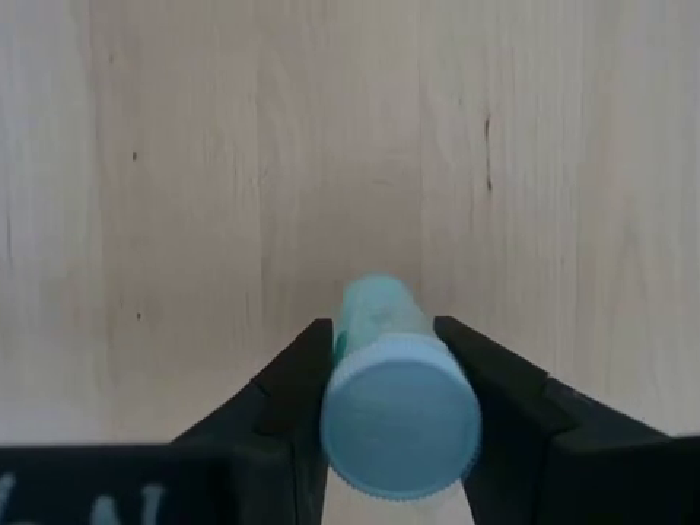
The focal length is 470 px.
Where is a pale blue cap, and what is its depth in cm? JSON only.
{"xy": [398, 413], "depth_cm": 7.4}
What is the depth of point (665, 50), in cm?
13.6
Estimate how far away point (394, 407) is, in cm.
7.4
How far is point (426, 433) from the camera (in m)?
0.074
